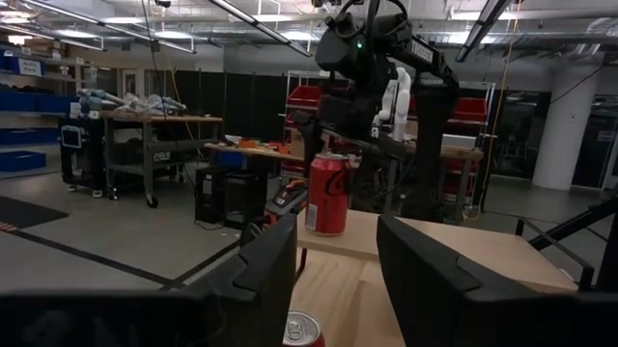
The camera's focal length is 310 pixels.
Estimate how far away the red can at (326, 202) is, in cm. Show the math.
True size: about 12.6 cm
Endpoints: (324, 234), (331, 155)
Apparent size = sqrt((331 - 324)^2 + (234 - 155)^2) = 79 px
Distance = focal length * true size / apparent size = 310 * 12.6 / 79 = 49.4 cm
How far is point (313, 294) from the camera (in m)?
0.582
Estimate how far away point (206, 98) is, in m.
4.917
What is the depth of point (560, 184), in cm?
461.7
